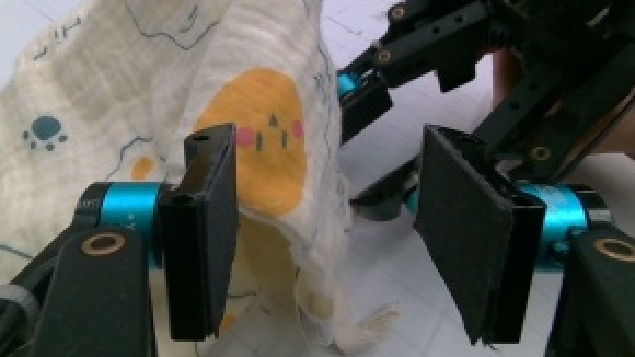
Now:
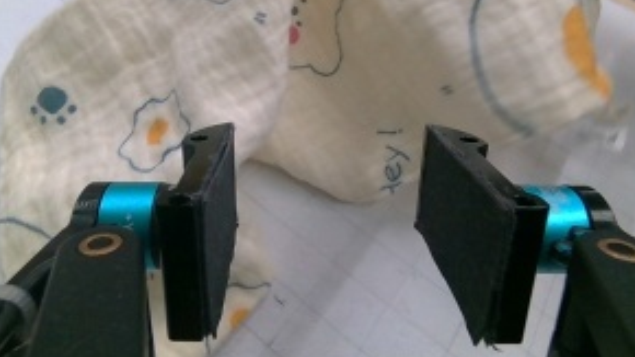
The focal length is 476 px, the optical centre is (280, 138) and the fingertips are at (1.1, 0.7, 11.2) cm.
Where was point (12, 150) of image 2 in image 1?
[0, 173]
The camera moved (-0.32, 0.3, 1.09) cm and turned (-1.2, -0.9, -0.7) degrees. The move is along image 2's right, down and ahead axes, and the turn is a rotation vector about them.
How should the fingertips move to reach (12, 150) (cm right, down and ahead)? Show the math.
Match in image 1: (0, 173)
Lens distortion: small
Corrected for the turn = (0, 173) rotated by (1.2, 0.9, 0.7) degrees = (10, 159)
Disparity in y = 159 − 150 = 9 px, too small to triangulate
Estimated depth ≈ 17.5 cm
Right of the camera ≈ -10.0 cm
Down from the camera ≈ 0.4 cm
Offset = (right, down, depth) − fingertips = (-10.0, 0.4, 17.5) − (1.1, 0.7, 11.2) = (-11.1, -0.3, 6.3) cm
Is that point where the fingertips would close? no
